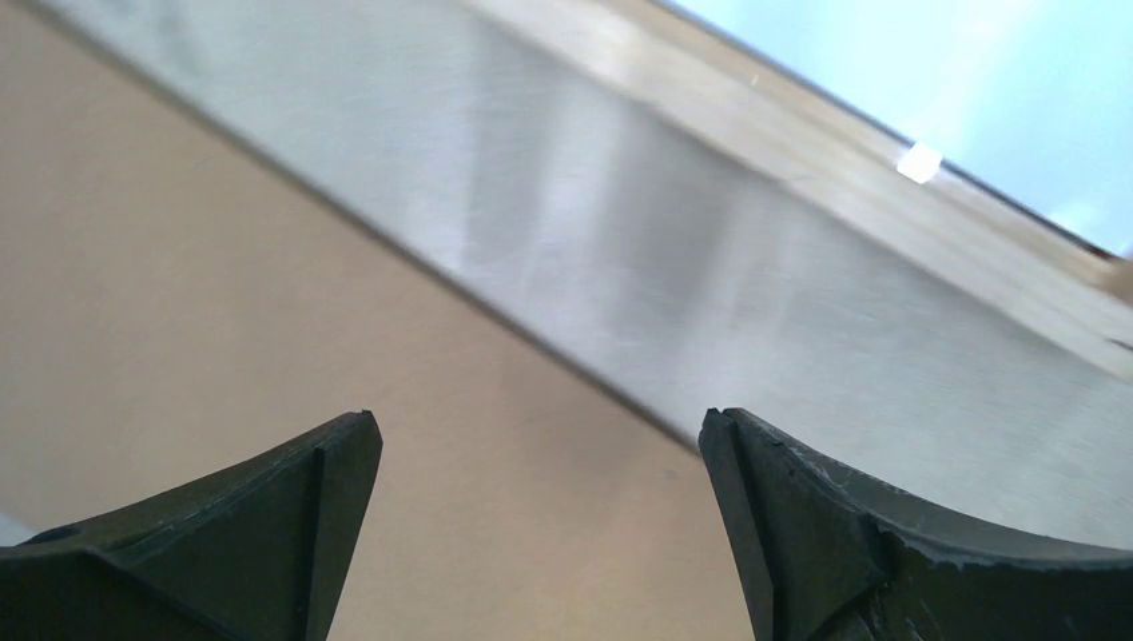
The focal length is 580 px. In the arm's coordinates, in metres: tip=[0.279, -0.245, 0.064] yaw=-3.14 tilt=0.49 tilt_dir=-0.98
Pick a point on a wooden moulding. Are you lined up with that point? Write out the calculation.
Wooden moulding: at (730, 99)
Going straight down, the gripper lands at: (588, 349)
Error right in the picture ≈ 0.036 m
Error up in the picture ≈ 0.077 m
Picture right, in the arm's axes = (cos(yaw), sin(yaw)) = (cos(-3.14), sin(-3.14)) = (-1.000, -0.002)
Picture up, in the arm's axes = (-sin(yaw), cos(yaw)) = (0.002, -1.000)
Move = error right × picture right + error up × picture up = 0.036 × (-1.000, -0.002) + 0.077 × (0.002, -1.000) = (-0.036, -0.077) m
Goal = tip + move = (0.279, -0.245) + (-0.036, -0.077) = (0.243, -0.322) m
Distance to move = √((-0.036)² + (-0.077)²) = 0.085 m
Lined up (within 0.02 m)? 0.085 ≥ 0.02, so no
